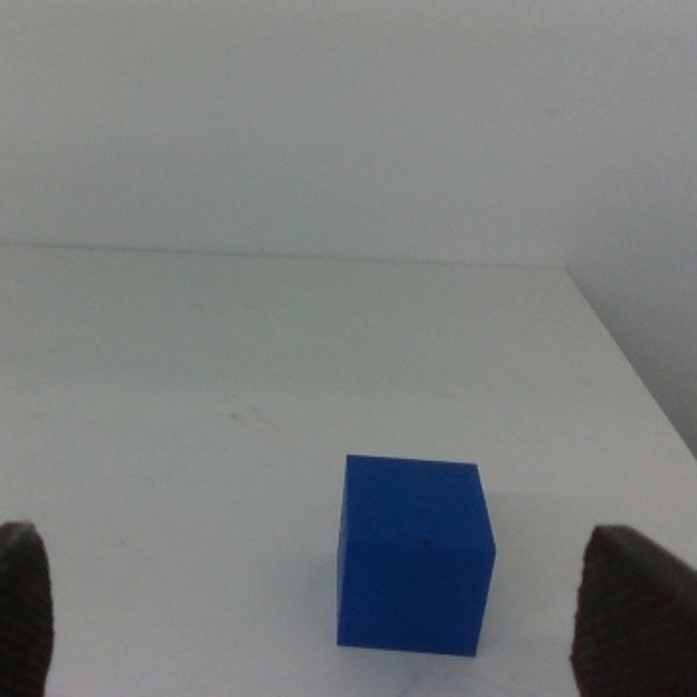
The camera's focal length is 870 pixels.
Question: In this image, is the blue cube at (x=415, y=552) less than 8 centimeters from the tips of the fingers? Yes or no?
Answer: No

